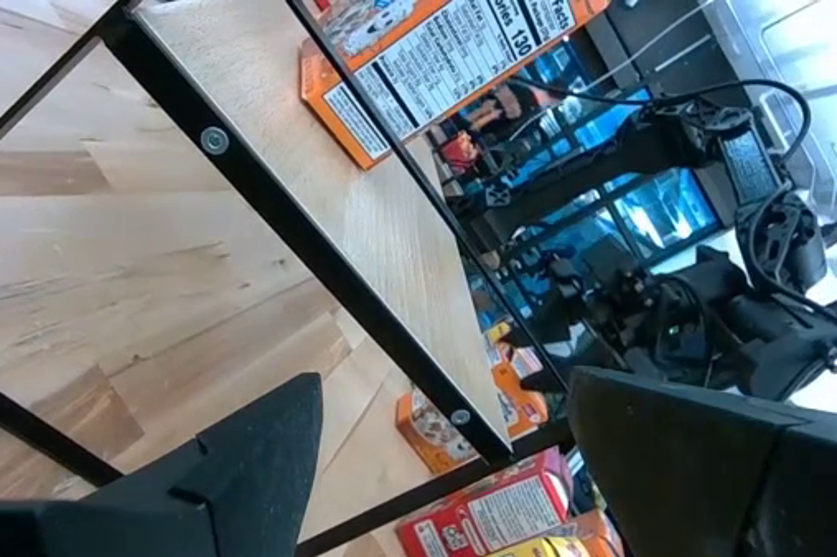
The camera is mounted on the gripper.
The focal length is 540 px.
Distance from the fingertips to the box at (511,508): 30 cm.
